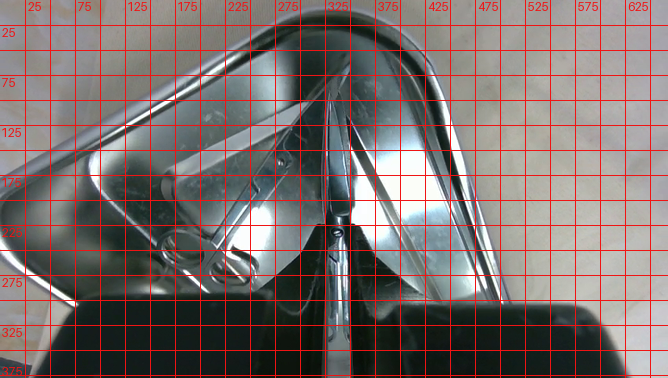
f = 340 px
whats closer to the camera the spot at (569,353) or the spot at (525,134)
spot at (569,353)
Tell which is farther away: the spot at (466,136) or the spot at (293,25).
spot at (466,136)
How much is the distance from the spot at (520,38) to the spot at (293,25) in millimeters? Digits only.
78
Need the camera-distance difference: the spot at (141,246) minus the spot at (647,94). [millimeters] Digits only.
44
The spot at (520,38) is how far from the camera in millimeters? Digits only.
117
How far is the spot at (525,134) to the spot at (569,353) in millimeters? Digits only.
126
